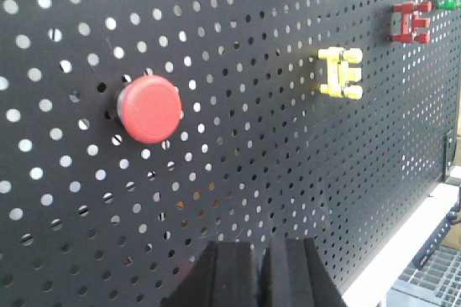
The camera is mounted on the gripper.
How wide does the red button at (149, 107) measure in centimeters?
roughly 3.7 cm

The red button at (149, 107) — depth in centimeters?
roughly 23.3 cm

